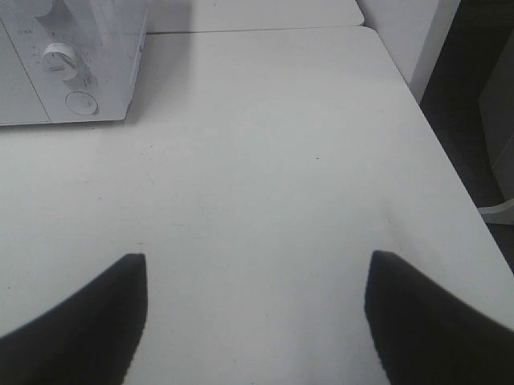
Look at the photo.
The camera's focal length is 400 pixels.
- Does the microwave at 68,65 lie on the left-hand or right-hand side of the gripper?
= left
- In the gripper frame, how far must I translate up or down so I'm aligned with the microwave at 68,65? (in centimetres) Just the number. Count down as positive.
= -2.9
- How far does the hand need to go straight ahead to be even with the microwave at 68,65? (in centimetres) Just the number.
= 35.1
